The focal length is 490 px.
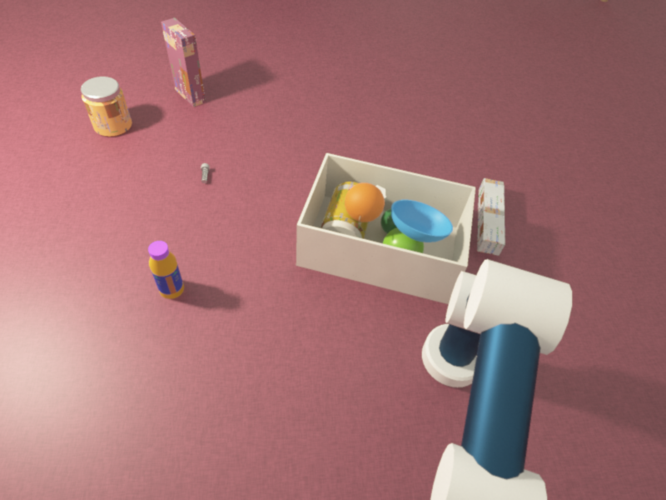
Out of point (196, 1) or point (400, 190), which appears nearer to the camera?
point (400, 190)

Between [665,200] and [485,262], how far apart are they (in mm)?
871

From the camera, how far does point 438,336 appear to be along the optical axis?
0.830 metres

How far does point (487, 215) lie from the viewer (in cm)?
101.2

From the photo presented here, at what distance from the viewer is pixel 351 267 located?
902 millimetres

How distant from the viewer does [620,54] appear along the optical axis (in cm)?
154.6

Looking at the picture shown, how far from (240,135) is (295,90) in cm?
23.5

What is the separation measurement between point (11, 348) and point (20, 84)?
77.1 cm

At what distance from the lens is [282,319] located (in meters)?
0.868

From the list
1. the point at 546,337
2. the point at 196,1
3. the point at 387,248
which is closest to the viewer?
the point at 546,337

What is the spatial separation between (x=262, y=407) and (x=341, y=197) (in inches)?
16.29

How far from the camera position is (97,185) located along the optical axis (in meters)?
1.036

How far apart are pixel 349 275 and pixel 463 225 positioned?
24.3cm

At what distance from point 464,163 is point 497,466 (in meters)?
0.839

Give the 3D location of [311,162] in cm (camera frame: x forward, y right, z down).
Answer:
(113.0, -4.9, -20.5)

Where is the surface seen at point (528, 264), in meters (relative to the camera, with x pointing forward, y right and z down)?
(0.987, 0.397, 0.030)

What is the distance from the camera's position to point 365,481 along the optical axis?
71.2 centimetres

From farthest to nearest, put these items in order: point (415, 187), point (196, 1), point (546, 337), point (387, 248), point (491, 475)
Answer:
point (196, 1)
point (415, 187)
point (387, 248)
point (546, 337)
point (491, 475)

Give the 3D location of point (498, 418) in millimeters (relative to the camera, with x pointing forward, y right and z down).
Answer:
(464, 158, 161)

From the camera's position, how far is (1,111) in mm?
1162

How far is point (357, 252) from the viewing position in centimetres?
86.6

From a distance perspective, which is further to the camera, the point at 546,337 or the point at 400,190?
the point at 400,190

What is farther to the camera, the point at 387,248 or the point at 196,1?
the point at 196,1
